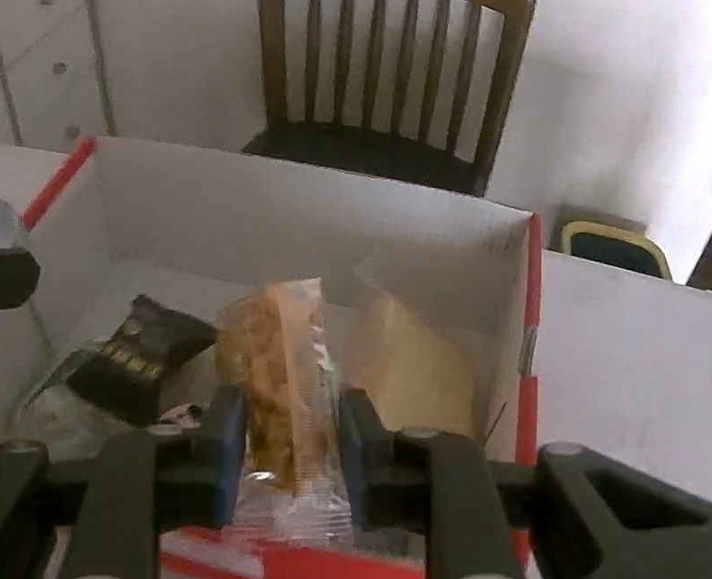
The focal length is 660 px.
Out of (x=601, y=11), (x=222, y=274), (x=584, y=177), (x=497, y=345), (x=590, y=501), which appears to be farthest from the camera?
(x=584, y=177)

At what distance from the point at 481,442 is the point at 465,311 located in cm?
9.3

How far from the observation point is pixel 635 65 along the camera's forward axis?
3.374ft

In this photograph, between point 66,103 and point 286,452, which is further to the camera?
point 66,103

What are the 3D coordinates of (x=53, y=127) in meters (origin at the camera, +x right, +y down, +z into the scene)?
(-0.525, -0.279, 1.046)

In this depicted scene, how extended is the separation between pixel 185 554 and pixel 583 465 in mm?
235

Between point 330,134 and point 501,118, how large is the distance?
30.5cm

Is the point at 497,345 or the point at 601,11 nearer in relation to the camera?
the point at 497,345

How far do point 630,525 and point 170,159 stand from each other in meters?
0.351

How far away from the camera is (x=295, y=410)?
13.8cm

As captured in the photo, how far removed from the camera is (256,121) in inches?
48.78

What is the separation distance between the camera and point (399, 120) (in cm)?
113.9

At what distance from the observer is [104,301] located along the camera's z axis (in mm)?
423

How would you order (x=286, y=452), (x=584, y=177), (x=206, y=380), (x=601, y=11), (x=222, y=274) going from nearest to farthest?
(x=286, y=452)
(x=206, y=380)
(x=222, y=274)
(x=601, y=11)
(x=584, y=177)

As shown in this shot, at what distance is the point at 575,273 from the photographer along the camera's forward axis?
477 mm

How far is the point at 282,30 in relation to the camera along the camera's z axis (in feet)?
3.420

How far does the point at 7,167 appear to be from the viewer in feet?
1.695

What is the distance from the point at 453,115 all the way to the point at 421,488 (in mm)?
1064

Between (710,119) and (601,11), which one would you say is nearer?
(601,11)

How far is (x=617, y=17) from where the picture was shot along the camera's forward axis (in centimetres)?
97.4

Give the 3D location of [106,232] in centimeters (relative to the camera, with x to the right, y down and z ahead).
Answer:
(-17.1, -3.8, 43.1)

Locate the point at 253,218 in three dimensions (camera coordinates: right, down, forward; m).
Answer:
(-0.062, -0.043, 0.399)
